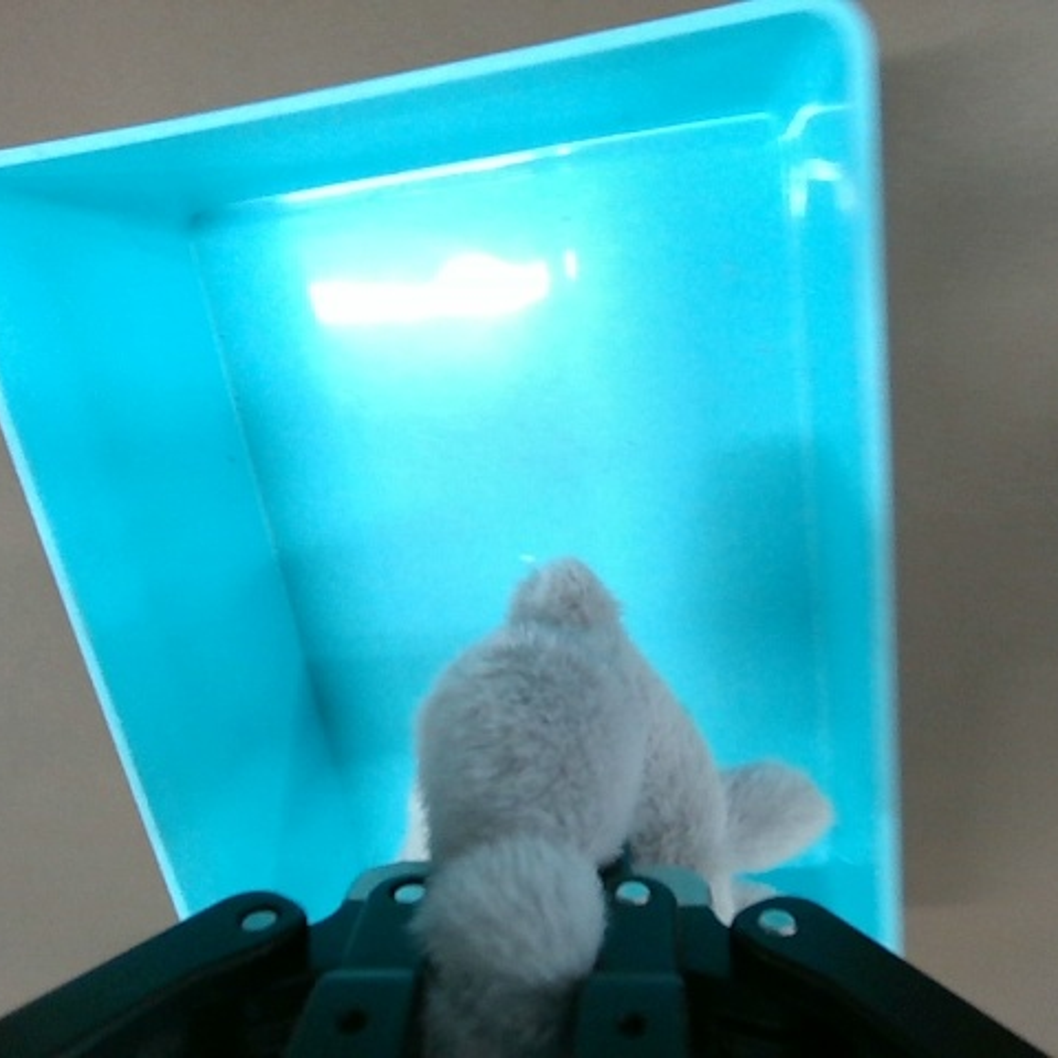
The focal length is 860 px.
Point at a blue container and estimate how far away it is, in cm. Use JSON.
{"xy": [340, 353], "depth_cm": 32.4}
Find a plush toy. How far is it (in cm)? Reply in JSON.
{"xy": [560, 759], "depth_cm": 14.2}
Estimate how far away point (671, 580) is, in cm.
33.6
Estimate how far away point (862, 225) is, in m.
0.192
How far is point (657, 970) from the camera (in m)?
0.100
